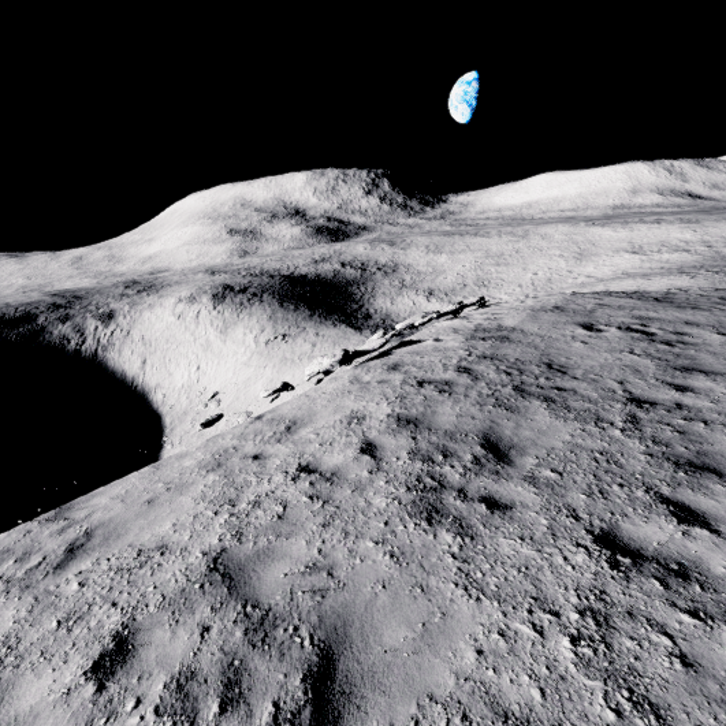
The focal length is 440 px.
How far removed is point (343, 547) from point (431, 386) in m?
5.18

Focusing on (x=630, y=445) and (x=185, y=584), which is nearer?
(x=185, y=584)

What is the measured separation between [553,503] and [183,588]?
4.18 m

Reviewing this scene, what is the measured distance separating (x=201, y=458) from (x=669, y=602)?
710 centimetres

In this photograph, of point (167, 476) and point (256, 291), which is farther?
point (256, 291)

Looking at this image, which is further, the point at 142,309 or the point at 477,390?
the point at 142,309

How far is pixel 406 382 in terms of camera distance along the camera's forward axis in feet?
33.4

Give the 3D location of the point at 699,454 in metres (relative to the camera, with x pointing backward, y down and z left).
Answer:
(-5.71, 1.23, -4.47)

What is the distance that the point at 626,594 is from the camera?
3722 millimetres

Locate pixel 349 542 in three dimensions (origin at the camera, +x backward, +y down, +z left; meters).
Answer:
(-4.79, 2.02, 0.15)

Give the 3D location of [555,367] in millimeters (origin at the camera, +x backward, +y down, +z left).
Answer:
(-9690, 121, -4285)

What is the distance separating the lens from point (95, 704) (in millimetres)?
3275

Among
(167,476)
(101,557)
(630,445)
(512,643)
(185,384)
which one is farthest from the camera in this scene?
(185,384)

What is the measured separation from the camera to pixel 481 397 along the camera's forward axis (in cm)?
846

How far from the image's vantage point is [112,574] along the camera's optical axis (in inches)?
190

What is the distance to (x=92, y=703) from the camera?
329 centimetres

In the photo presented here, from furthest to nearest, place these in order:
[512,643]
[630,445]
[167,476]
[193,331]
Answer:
[193,331], [167,476], [630,445], [512,643]

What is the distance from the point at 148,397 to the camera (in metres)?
65.7

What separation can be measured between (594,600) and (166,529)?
495cm

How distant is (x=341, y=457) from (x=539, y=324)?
9.43 meters

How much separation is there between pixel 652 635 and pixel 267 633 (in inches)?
125

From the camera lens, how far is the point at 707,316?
12.4m

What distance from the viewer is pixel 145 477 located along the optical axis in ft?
24.6
